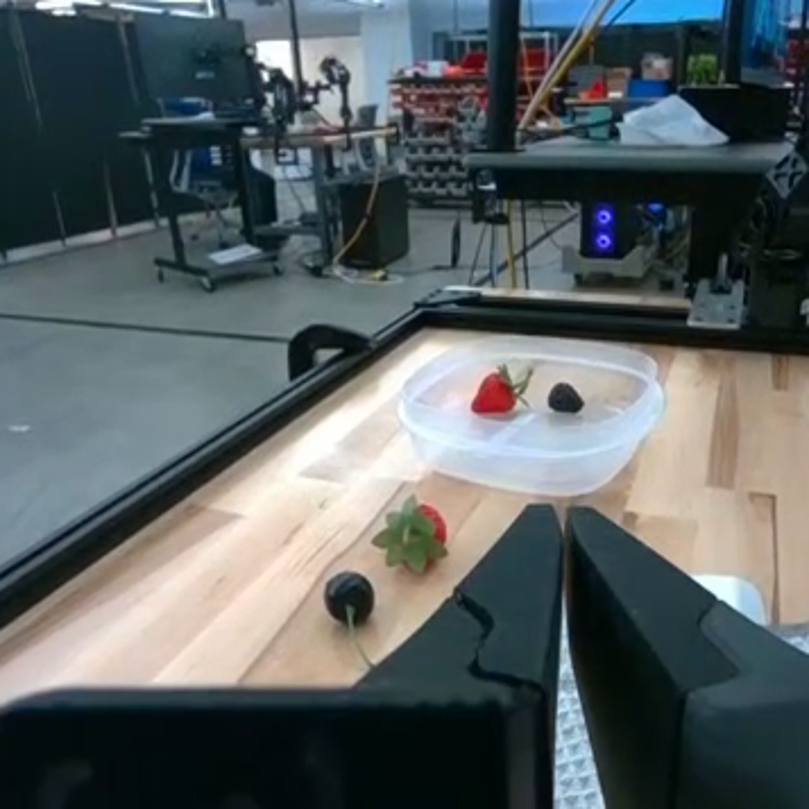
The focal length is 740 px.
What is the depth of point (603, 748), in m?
0.080
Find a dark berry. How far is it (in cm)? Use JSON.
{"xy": [350, 594], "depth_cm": 35.8}
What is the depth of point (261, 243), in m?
4.197
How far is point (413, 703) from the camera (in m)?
0.035
